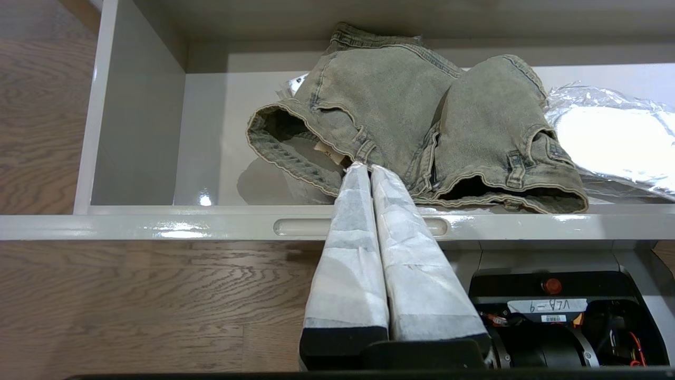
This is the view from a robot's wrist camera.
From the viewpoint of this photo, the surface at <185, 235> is 311 millimeters away.
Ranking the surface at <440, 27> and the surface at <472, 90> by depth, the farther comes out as the surface at <440, 27>.
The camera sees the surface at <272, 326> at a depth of 826 millimeters.
